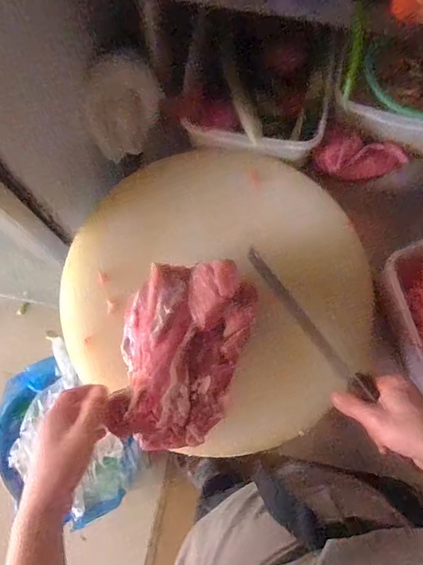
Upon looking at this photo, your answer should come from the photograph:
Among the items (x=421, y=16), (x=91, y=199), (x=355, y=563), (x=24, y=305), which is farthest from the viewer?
(x=24, y=305)

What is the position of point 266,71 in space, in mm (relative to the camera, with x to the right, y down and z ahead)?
(77, -293, 611)

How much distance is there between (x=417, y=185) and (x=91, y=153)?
0.62 meters

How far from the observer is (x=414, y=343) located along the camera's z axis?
55.6 cm

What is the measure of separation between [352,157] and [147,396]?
45.0 centimetres

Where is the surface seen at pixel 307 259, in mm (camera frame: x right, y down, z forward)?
(141, -33, 647)

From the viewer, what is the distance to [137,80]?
2.139 feet

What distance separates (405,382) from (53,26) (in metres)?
0.64

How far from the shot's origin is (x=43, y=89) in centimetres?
64.3

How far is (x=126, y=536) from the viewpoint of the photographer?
1385 millimetres

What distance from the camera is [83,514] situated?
90.2 cm

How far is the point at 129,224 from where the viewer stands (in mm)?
633

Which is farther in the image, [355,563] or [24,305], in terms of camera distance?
[24,305]

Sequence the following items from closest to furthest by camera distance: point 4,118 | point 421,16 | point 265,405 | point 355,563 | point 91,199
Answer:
point 355,563, point 421,16, point 265,405, point 4,118, point 91,199

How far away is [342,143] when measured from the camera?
2.123 feet

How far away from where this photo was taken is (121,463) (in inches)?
37.70

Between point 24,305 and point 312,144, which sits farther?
point 24,305

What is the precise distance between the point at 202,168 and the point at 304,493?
45.2 cm

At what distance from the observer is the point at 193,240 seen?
654 mm

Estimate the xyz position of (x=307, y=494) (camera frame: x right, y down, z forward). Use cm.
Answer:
(10.3, 22.7, 47.1)

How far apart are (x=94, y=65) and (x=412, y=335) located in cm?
57.9

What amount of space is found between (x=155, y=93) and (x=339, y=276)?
38.5 cm

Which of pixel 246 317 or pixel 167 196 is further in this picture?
pixel 167 196
